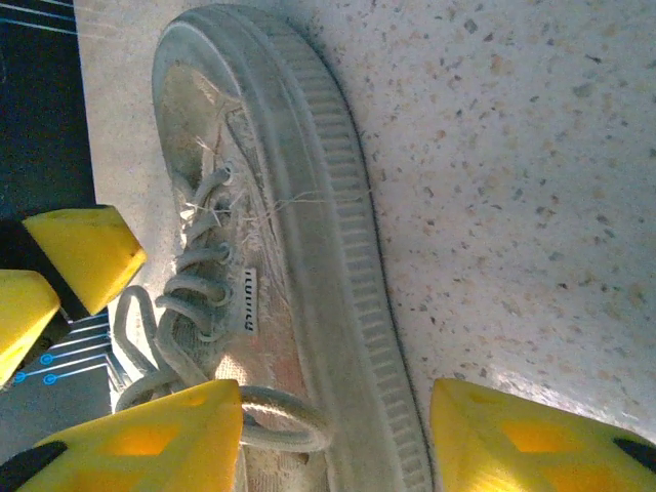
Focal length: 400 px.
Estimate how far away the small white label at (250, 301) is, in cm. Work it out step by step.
True size ≈ 2.3 cm
Edge pixels: (250, 269), (250, 333)
Apparent size = 333 - 269 = 64 px
Depth = focal length × true size / apparent size = 400 × 2.3 / 64 = 14.4 cm
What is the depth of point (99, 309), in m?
0.209
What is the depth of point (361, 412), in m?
0.143
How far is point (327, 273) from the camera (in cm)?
14.2
